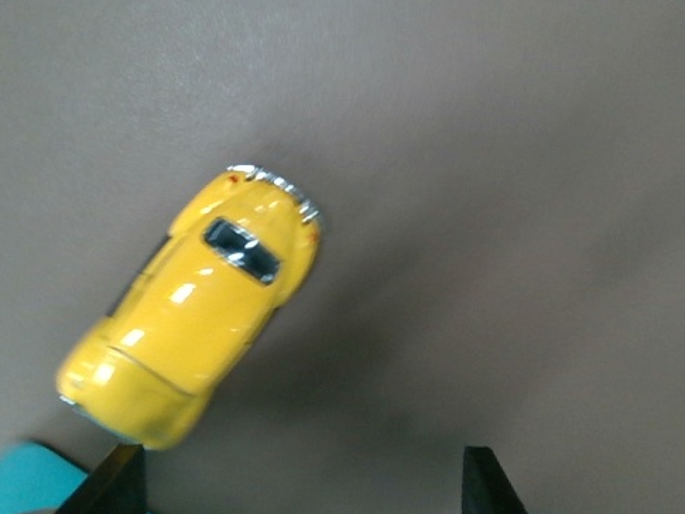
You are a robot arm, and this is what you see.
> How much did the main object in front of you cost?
Can't tell from the photo.
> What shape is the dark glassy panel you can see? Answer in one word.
Rectangular
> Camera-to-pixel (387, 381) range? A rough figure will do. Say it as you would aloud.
Twenty-one centimetres.
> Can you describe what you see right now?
A shiny yellow toy car sits on a plain grey surface, with part of a teal object at the lower left and dark gripper tips at the bottom edge.
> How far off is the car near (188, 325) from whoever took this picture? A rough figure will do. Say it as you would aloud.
Sixteen centimetres.
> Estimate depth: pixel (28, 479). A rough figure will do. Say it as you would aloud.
Seventeen centimetres.
